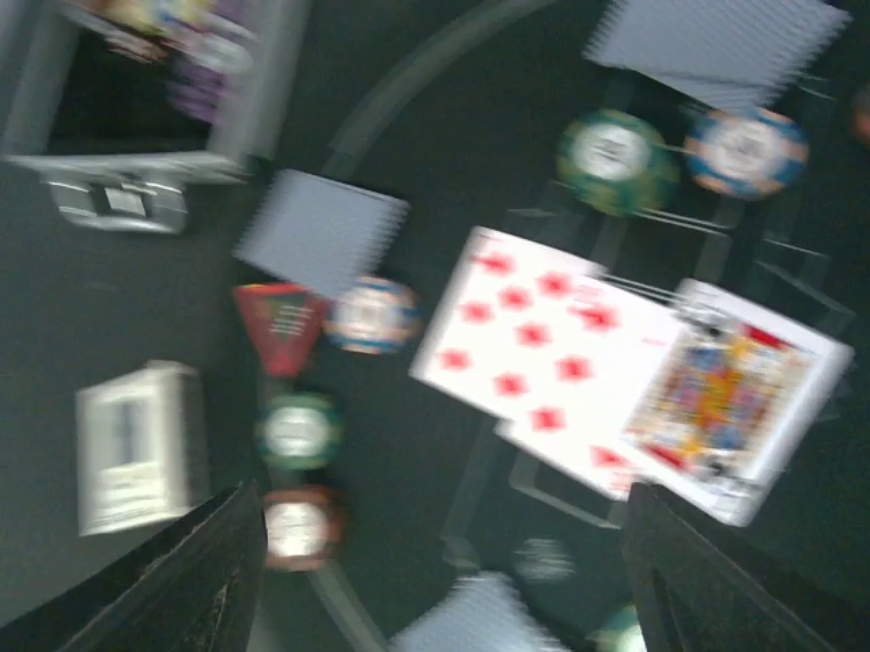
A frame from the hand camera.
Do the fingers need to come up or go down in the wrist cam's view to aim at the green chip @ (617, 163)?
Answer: up
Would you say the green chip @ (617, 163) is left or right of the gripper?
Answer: right
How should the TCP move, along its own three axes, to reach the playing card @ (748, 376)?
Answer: right 12.7 centimeters, down 4.2 centimeters and forward 11.8 centimeters
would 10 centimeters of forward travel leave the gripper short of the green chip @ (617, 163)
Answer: yes
